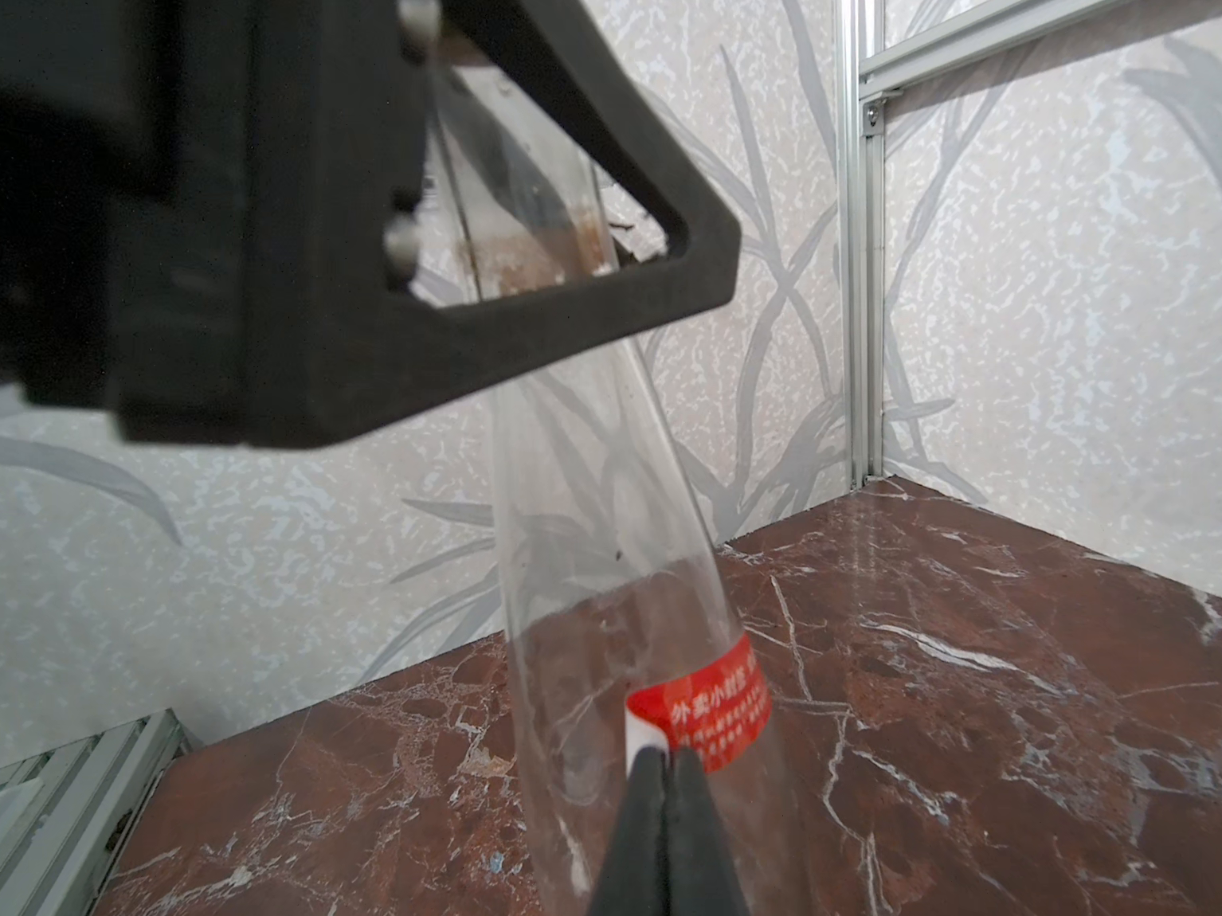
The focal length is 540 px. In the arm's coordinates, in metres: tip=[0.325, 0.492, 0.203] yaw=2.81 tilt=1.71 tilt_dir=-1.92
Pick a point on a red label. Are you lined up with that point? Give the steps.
Red label: at (717, 709)
Spot straight below the gripper: (665, 769)
Gap right in the image: about 0.010 m
Gap up in the image: about 0.016 m
Image right, in the arm's axes = (cos(yaw), sin(yaw)) = (cos(2.81), sin(2.81)) = (-0.946, 0.326)
Image up, in the arm's axes = (-sin(yaw), cos(yaw)) = (-0.326, -0.946)
Move = gap right * image right + gap up * image up = 0.010 * (-0.946, 0.326) + 0.016 * (-0.326, -0.946) = (-0.015, -0.012) m
New position = tip + move = (0.325, 0.492) + (-0.015, -0.012) = (0.310, 0.480) m
Distance to move = sqrt((-0.015)^2 + (-0.012)^2) = 0.019 m
Lined up (within 0.02 m)? 0.019 < 0.02, so yes
